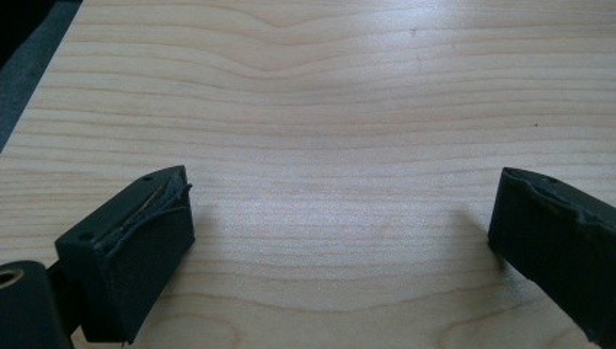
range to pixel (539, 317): 8.4 centimetres
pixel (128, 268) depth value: 6.1 centimetres
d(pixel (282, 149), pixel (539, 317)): 8.8 centimetres
